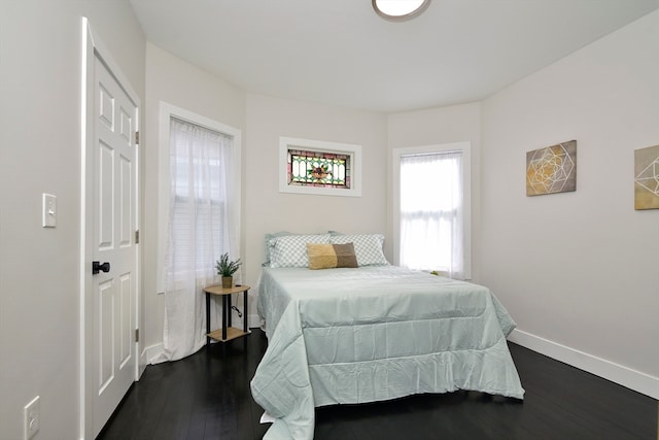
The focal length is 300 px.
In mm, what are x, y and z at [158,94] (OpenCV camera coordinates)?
(-1435, -1051, 2514)

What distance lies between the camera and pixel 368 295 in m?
1.88

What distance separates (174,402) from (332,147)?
2.99 metres

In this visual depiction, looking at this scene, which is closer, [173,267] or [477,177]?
[173,267]

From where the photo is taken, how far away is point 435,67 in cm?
284

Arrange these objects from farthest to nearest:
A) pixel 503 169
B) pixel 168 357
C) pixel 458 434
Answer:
pixel 503 169 > pixel 168 357 > pixel 458 434

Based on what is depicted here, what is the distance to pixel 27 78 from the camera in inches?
41.4

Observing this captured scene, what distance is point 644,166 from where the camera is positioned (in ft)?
6.93

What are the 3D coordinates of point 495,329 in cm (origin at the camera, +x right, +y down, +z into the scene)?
(109, 72, 197)

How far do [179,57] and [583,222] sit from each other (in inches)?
148

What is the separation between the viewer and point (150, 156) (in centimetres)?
249

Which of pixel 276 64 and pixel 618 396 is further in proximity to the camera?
pixel 276 64

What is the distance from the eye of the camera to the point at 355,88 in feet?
10.8

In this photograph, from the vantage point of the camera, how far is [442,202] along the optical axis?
12.3 feet

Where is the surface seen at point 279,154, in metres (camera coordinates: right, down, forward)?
(-0.59, -0.78, 3.55)

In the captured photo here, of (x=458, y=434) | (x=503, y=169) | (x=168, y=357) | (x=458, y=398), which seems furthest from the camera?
(x=503, y=169)

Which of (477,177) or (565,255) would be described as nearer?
(565,255)

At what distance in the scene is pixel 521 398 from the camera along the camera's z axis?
6.29 feet

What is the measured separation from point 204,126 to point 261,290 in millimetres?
1745

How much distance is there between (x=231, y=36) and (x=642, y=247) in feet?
11.3

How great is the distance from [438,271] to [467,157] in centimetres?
143

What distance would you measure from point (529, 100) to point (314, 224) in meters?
2.59

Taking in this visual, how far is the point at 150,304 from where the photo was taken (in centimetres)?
247
